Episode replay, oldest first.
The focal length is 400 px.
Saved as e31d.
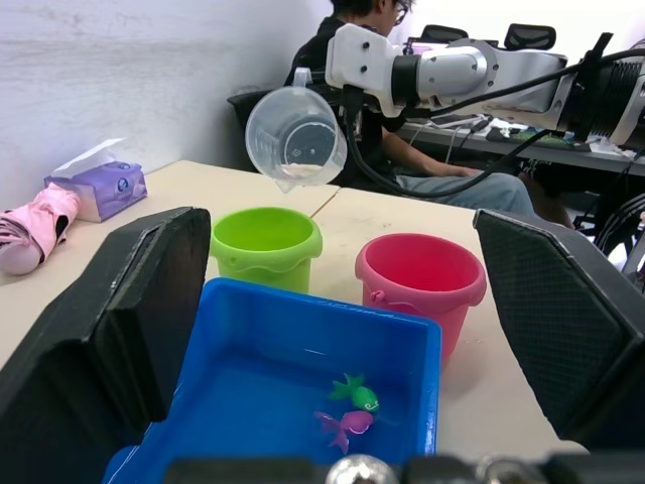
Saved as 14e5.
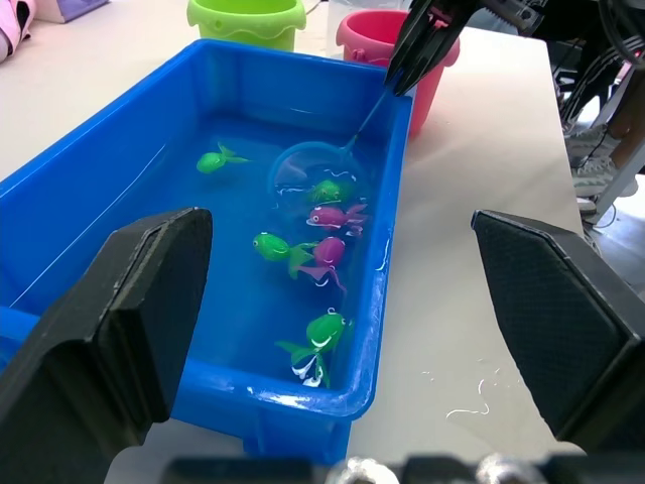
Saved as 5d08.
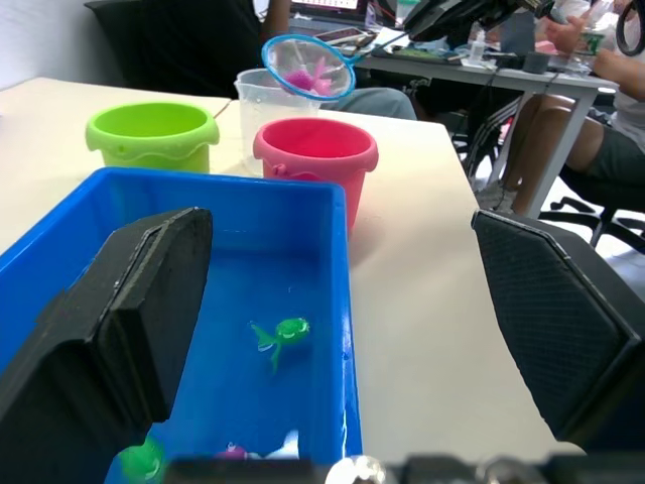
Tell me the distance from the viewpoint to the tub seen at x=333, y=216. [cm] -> approximately 26.3 cm
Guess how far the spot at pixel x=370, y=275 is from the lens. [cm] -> approximately 33.1 cm
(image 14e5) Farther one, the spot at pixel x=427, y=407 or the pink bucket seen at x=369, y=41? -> the pink bucket seen at x=369, y=41
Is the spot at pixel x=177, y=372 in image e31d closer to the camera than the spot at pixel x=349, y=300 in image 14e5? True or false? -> true
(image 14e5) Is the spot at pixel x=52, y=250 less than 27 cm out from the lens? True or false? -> true
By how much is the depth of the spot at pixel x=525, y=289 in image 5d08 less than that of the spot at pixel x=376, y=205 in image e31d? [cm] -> 58.1 cm
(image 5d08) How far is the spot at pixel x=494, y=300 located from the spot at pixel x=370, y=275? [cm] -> approximately 24.0 cm
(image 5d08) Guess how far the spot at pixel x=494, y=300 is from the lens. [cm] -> approximately 9.1 cm
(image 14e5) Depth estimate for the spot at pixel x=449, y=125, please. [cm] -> approximately 41.2 cm
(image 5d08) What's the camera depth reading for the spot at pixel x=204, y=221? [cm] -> approximately 9.2 cm
